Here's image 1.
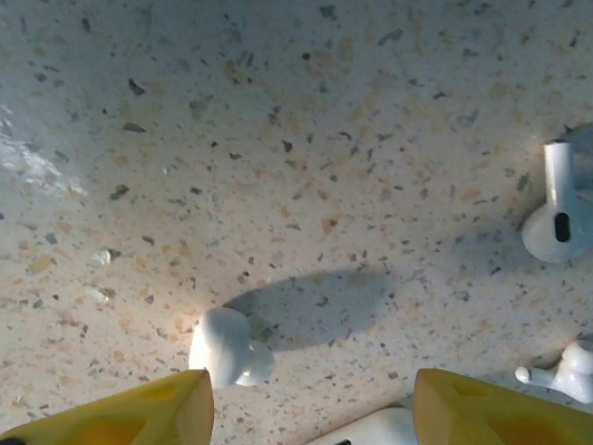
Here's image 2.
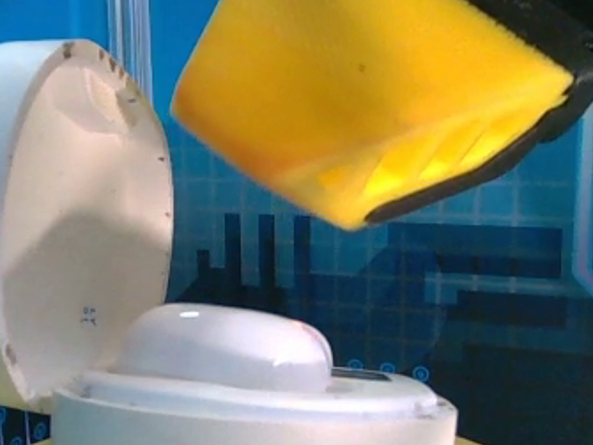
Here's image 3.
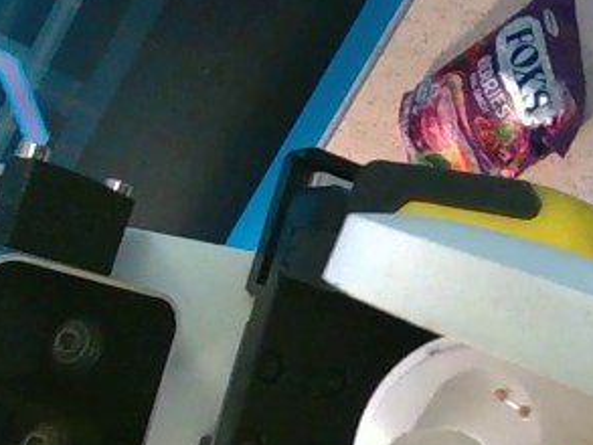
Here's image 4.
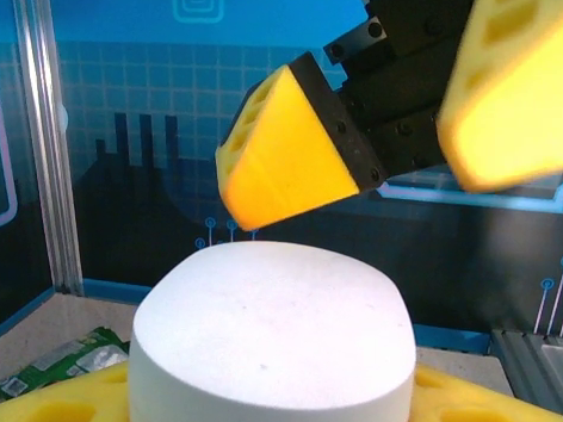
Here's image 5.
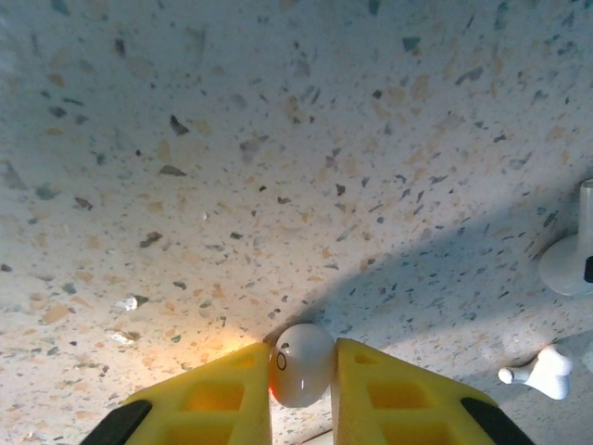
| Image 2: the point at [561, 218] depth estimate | 27.5in |
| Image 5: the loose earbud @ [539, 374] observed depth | 5.8in |
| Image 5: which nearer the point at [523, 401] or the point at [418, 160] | the point at [418, 160] |
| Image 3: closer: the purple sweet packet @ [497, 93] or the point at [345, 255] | the point at [345, 255] |
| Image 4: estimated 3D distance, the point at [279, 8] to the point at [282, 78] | 20.5in |
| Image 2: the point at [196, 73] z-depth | 3.2in |
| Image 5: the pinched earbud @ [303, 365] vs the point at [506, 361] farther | the point at [506, 361] |
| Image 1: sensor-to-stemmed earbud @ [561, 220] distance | 4.0in |
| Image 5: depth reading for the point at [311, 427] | 5.2in |
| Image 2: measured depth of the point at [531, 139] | 4.7in |
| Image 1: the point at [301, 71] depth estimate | 3.3in |
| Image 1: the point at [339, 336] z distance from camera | 5.0in |
